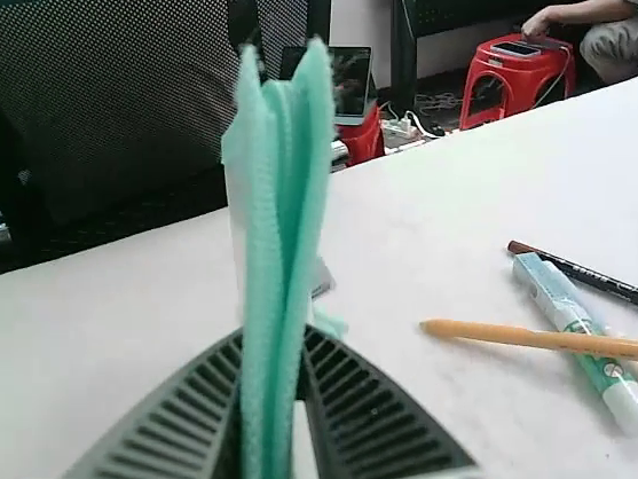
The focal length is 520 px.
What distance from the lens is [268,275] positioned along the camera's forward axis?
102mm

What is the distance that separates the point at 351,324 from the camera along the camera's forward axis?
359 mm

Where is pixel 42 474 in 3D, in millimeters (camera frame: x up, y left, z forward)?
(-135, 158, 296)

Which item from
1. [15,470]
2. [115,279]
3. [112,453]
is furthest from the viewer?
[115,279]

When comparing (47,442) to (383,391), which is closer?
(383,391)

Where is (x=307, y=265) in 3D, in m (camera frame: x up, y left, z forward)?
(-0.005, 0.002, 0.105)

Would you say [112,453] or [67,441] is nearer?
[112,453]

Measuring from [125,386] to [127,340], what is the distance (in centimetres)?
4.2

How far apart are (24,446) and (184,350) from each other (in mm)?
109

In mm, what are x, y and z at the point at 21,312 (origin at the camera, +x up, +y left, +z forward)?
(-59, 241, 415)

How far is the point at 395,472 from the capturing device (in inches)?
3.27

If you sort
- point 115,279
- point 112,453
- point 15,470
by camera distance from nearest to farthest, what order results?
point 112,453, point 15,470, point 115,279

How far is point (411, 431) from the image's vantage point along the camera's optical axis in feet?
0.30

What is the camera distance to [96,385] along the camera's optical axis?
1.120ft

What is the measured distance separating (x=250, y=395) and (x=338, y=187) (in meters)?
0.41

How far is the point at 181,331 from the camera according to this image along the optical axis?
0.37 meters

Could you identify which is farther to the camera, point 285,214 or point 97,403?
point 97,403

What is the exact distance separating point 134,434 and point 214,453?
0.56 inches

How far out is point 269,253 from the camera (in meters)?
0.10

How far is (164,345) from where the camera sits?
0.36 metres

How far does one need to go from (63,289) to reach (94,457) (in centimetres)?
39.1

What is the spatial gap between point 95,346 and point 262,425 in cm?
30.9

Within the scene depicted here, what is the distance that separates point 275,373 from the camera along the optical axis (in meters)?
0.10
